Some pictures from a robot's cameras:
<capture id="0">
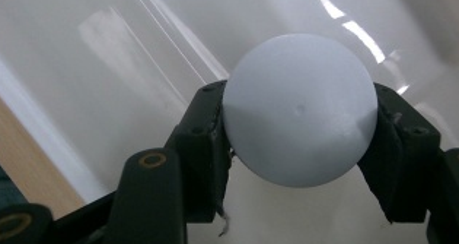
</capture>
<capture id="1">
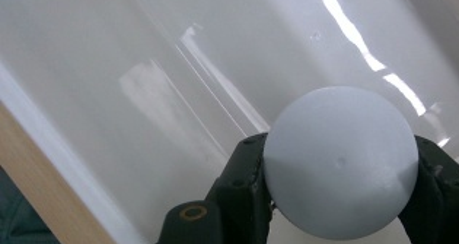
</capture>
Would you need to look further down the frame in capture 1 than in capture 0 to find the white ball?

yes

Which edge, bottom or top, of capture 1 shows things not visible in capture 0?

top

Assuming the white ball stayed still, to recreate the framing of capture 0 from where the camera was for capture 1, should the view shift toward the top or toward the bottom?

toward the bottom

